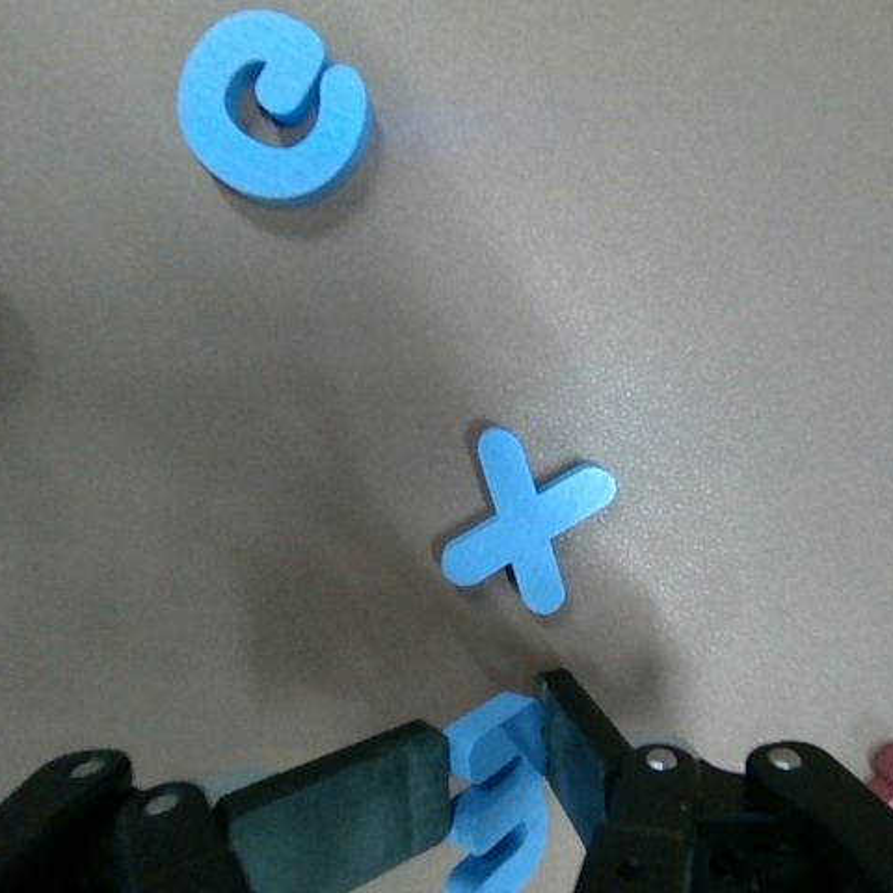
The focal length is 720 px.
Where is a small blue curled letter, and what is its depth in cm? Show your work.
Location: (266, 51)
Endpoints: (209, 172), (326, 55)
Span in the image = √((326 - 209)² + (172 - 55)²) = 165 px
Actual span ≈ 2.9 cm
Depth = focal length × actual span / span in the image = 720 × 2.9 / 165 = 12.7 cm
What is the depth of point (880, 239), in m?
0.151
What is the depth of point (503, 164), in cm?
13.9
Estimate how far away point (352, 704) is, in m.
0.144
